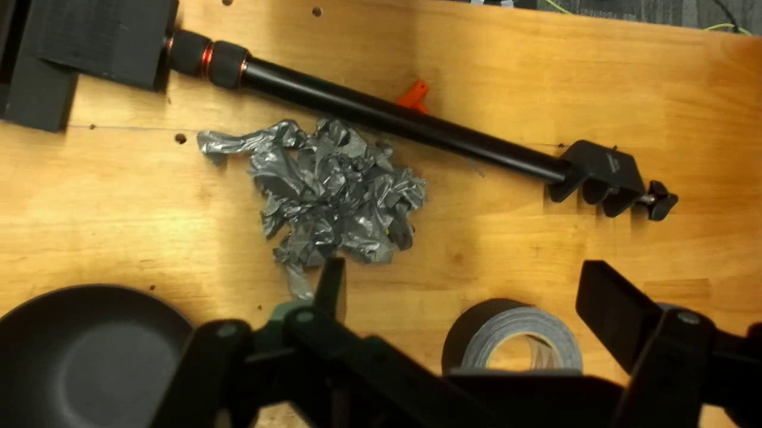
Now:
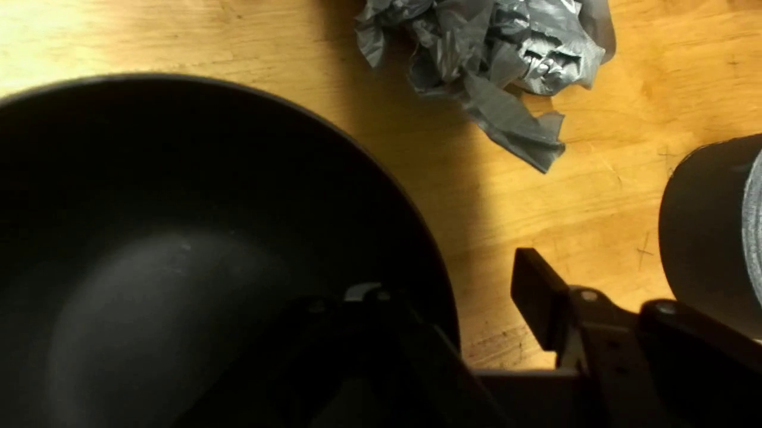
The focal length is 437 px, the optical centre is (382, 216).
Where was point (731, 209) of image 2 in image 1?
[464, 347]
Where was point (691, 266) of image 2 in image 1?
[447, 372]
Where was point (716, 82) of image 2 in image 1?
[517, 258]
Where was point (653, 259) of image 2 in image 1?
[435, 361]
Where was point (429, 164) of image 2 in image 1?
hidden
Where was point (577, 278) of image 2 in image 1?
hidden
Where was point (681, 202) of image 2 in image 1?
[456, 332]
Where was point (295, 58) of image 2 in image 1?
[233, 220]
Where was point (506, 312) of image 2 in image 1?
hidden
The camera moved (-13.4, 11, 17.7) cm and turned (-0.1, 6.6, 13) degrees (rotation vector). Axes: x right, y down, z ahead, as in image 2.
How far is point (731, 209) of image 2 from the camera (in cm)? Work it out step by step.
Match in image 1: (464, 347)
Lens distortion: small
With the camera's turn undone = (464, 347) rotated by (0.1, -6.6, -13) degrees = (440, 328)
Disparity in x = 440 - 731 = -291 px
Pixels from centre = 440 - 382 = 58 px
Depth = (focal length × move right - pixels from centre × move ahead) / disparity = (437 × (-13.4) - 58 × 17.7) / (-291) = (-5855.8 - 1026.6) / (-291) = -6882.4 / (-291) = 23.7 cm
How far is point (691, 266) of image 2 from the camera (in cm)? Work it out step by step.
Match in image 1: (447, 372)
Lens distortion: small
With the camera's turn undone = (447, 372) rotated by (0.1, -6.6, -13) degrees = (429, 356)
Disparity in x = 429 - 691 = -262 px
Pixels from centre = 429 - 382 = 47 px
Depth = (focal length × move right - pixels from centre × move ahead) / disparity = (437 × (-13.4) - 47 × 17.7) / (-262) = (-5855.8 - 831.9) / (-262) = -6687.7 / (-262) = 25.5 cm
